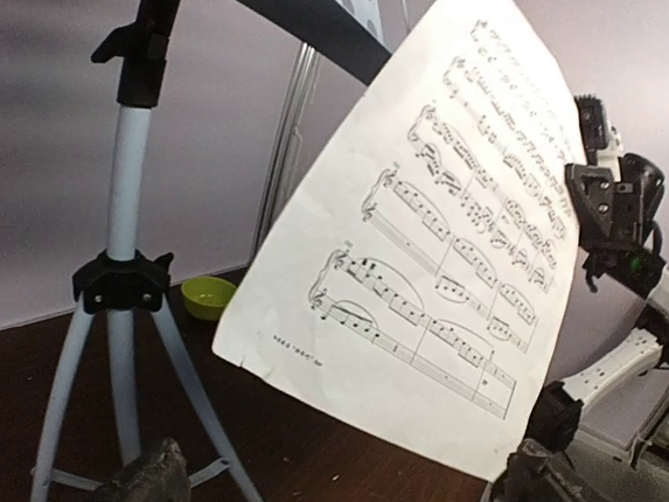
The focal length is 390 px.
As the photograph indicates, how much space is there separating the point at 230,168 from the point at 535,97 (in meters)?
0.723

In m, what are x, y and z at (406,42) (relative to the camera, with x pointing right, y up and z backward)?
(0.037, 0.110, -0.185)

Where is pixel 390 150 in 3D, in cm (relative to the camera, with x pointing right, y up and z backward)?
(2.6, 4.7, -17.8)

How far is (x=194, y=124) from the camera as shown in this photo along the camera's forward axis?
28.52 inches

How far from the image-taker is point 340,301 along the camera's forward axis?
16.2 centimetres

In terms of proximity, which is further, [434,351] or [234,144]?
[234,144]

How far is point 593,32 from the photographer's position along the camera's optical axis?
0.535 metres

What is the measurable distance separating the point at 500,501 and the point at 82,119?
0.868 metres

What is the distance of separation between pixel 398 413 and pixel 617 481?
67.3 centimetres

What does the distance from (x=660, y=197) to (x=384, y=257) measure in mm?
391

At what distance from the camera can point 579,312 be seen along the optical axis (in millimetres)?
643

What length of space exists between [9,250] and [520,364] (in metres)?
0.697

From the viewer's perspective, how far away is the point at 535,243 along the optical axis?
0.762 ft

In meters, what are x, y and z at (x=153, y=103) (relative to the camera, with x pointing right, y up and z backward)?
(-0.099, 0.082, -0.191)

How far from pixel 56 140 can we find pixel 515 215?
0.638 metres

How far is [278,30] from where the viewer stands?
0.799 meters

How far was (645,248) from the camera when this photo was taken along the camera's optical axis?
0.347 m

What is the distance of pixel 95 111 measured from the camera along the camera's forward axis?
1.776 feet

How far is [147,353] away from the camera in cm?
57.5

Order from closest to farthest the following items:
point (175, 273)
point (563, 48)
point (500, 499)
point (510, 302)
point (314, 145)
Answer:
point (510, 302)
point (500, 499)
point (563, 48)
point (175, 273)
point (314, 145)

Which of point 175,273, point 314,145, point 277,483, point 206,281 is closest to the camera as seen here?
point 277,483

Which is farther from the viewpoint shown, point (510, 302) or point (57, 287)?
point (57, 287)

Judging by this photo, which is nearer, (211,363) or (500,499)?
(500,499)
